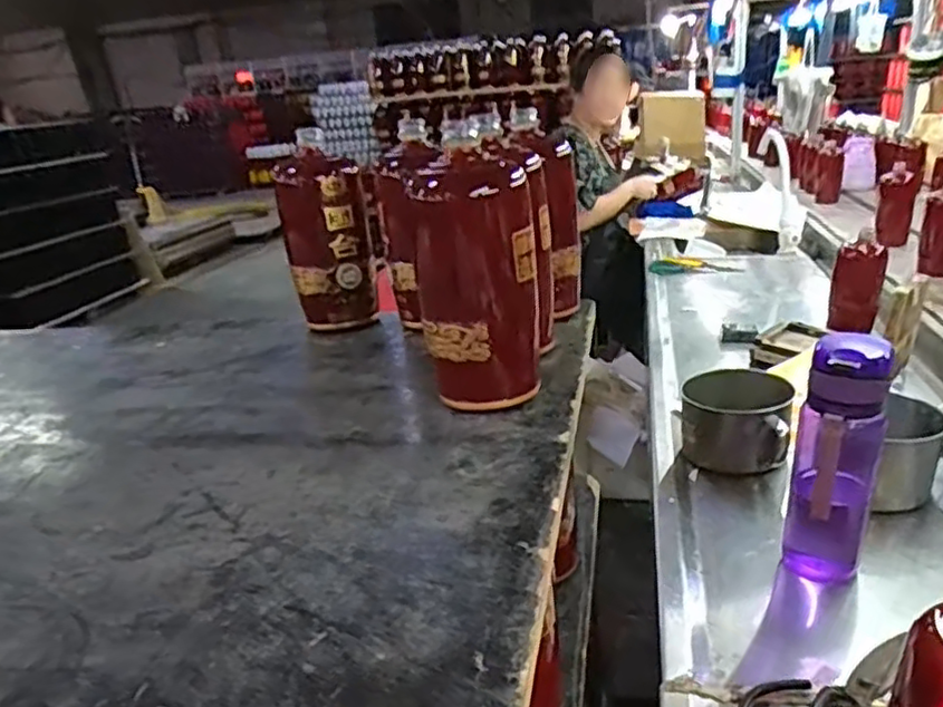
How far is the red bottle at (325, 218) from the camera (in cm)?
71.4
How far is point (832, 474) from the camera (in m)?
0.62
